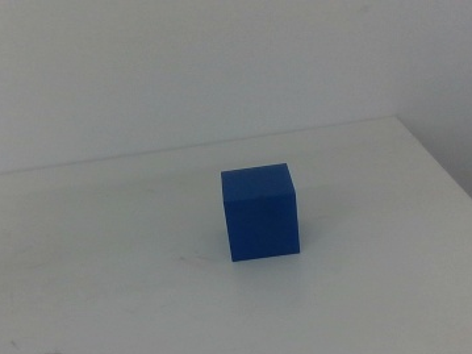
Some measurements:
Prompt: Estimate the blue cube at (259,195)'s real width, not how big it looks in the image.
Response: 4.9cm.

